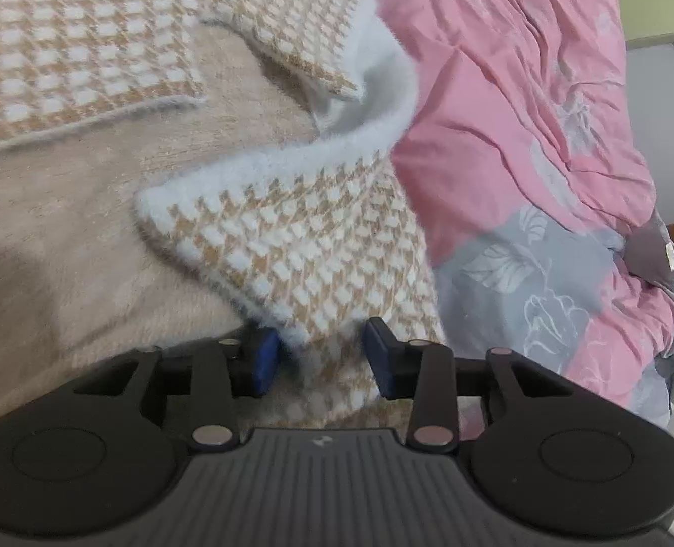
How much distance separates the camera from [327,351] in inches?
5.37

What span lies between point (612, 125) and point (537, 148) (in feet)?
0.91

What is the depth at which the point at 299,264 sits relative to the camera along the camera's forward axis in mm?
138

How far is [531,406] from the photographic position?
0.212 feet

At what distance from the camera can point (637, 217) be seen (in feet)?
1.47

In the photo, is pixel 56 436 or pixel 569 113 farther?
pixel 569 113

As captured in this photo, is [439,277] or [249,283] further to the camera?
[439,277]

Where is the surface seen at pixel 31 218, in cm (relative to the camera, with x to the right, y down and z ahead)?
(-8.8, -1.4, 8.1)

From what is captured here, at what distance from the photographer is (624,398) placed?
1.037ft

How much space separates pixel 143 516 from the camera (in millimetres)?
40

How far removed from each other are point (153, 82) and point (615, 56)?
686 millimetres

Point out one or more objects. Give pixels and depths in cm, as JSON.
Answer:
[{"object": "coat", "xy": [296, 249], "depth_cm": 13.9}]

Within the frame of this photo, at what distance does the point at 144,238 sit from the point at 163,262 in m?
0.01

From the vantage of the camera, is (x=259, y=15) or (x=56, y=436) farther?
(x=259, y=15)

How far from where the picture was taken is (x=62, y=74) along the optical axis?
3.37 inches

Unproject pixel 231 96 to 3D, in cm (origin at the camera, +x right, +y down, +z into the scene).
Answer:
(-4.6, -7.6, 14.6)

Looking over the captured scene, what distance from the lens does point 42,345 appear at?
0.08 metres

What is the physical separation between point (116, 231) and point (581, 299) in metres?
0.36
